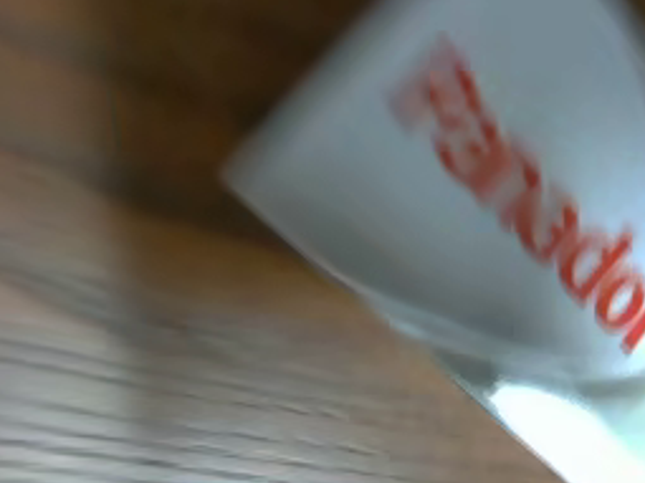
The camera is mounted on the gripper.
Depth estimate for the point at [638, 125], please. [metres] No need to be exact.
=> Around 0.10 metres.
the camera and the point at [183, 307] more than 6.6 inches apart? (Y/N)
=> N.
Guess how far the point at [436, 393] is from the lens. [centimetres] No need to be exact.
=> About 13 centimetres.
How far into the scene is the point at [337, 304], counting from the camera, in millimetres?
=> Its depth is about 131 millimetres.
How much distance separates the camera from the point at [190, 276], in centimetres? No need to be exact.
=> Depth: 13 centimetres.
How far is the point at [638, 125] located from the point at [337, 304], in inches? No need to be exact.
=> They're about 2 inches apart.
